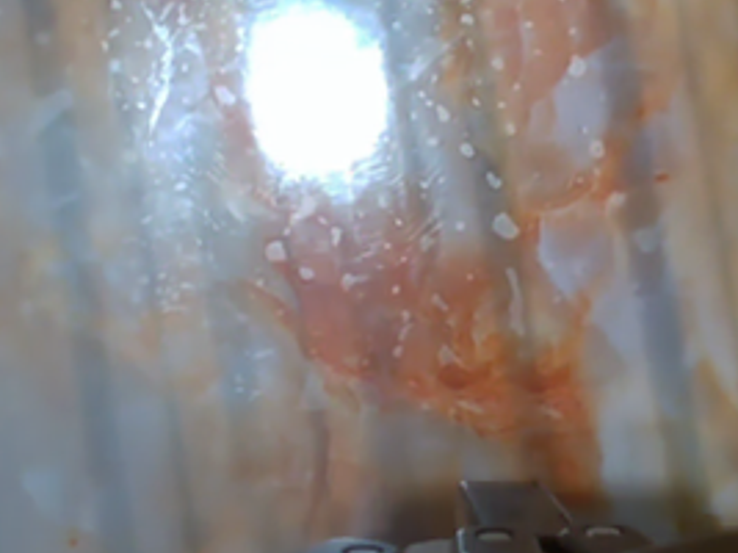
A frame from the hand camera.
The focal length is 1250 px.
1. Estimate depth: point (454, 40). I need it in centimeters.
40.2 cm from the camera.
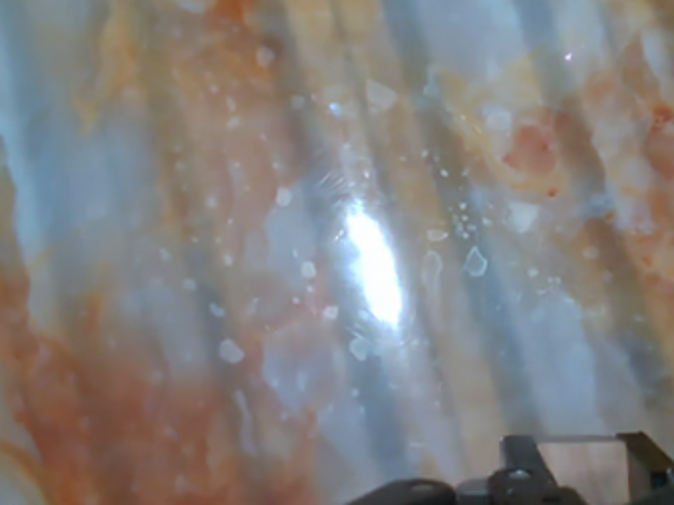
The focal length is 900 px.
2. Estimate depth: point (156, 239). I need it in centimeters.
32.0 cm from the camera.
